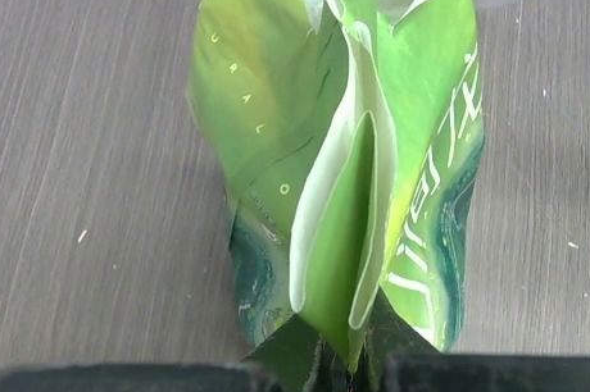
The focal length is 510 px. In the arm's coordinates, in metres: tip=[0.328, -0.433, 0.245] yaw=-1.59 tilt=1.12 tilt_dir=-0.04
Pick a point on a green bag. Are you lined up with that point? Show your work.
Green bag: pixel (355, 158)
Where the gripper would land if lowered vertically: (347, 283)
Gap right in the image ≈ 0.001 m
Gap up in the image ≈ 0.025 m
Image right, in the arm's axes = (cos(yaw), sin(yaw)) = (cos(-1.59), sin(-1.59)) = (-0.019, -1.000)
Image up, in the arm's axes = (-sin(yaw), cos(yaw)) = (1.000, -0.019)
Move = gap right × image right + gap up × image up = 0.001 × (-0.019, -1.000) + 0.025 × (1.000, -0.019) = (0.025, -0.001) m
New position = tip + move = (0.328, -0.433) + (0.025, -0.001) = (0.353, -0.434) m
Length of the move = √(0.025² + (-0.001)²) = 0.025 m
Lined up (within 0.02 m)? 0.025 ≥ 0.02, so no
